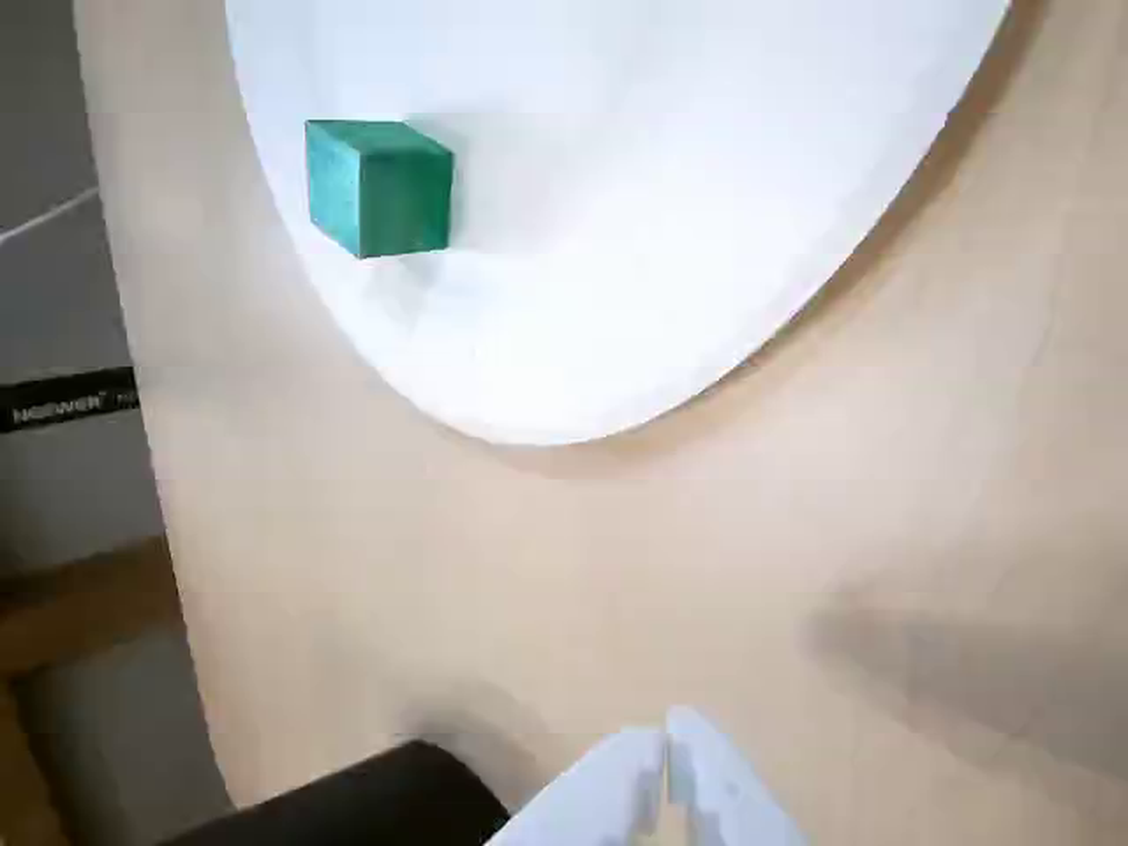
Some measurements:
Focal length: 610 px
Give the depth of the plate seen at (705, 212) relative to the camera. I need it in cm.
9.9 centimeters
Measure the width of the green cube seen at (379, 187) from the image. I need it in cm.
3.0 centimeters
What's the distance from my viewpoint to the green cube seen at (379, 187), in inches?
4.8 inches
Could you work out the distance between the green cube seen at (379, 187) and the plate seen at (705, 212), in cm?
6.4 centimeters
